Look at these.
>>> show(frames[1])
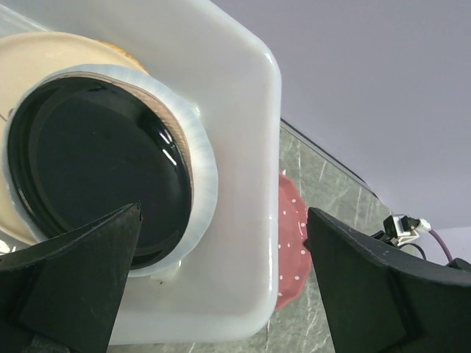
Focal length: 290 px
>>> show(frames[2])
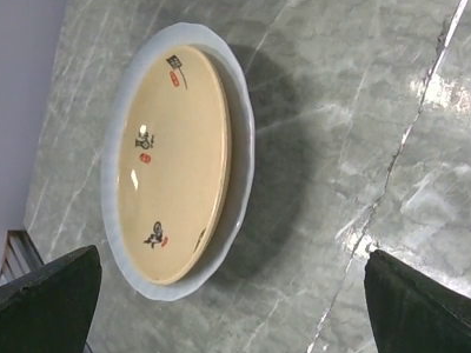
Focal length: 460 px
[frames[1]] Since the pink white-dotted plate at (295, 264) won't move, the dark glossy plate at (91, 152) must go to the right in the image to meet it.
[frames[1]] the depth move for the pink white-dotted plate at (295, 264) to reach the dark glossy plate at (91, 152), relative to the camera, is closer
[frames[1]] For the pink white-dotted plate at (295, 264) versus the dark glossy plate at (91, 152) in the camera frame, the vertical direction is down.
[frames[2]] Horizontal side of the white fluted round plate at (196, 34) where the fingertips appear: right
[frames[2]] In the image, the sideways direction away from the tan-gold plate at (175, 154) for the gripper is right.
